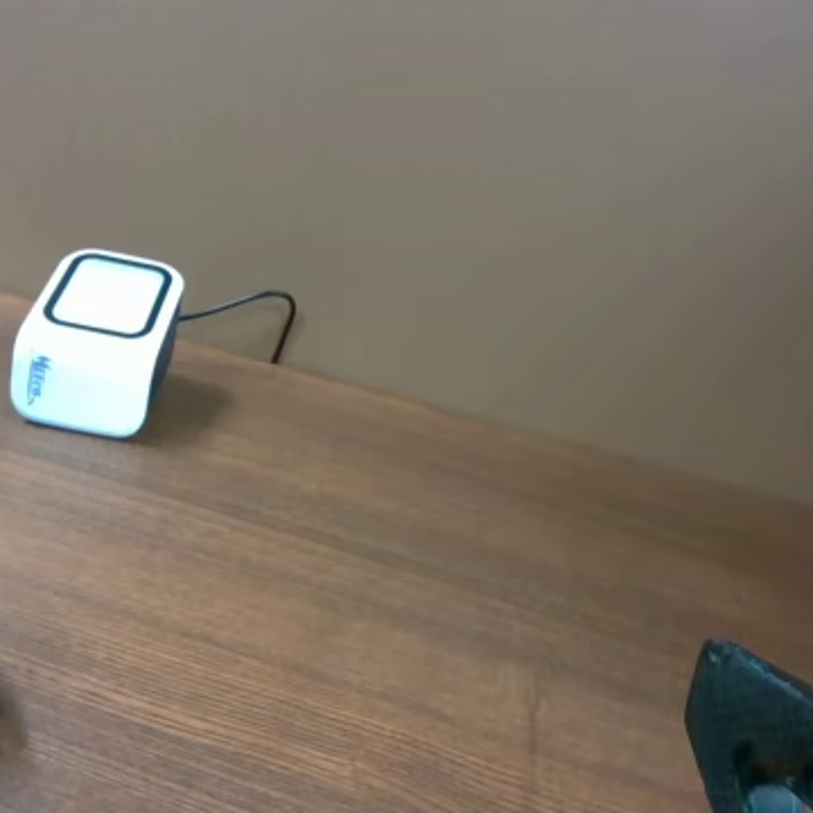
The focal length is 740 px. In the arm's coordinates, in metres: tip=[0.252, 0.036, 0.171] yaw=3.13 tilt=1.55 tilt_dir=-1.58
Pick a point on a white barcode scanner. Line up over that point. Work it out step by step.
White barcode scanner: pixel (100, 326)
Going straight down, the gripper lands: below the picture
Error right in the picture ~ -0.134 m
Error up in the picture ~ 0.374 m
Picture right, in the arm's axes = (cos(yaw), sin(yaw)) = (cos(3.13), sin(3.13)) = (-1.000, 0.012)
Picture up, in the arm's axes = (-sin(yaw), cos(yaw)) = (-0.012, -1.000)
Move = error right * picture right + error up * picture up = -0.134 * (-1.000, 0.012) + 0.374 * (-0.012, -1.000) = (0.130, -0.376) m
New position = tip + move = (0.252, 0.036) + (0.130, -0.376) = (0.382, -0.340) m
Length of the move = sqrt(0.130**2 + (-0.376)**2) = 0.398 m
Lined up before the move (within 0.02 m)? 0.398 >= 0.02, so no
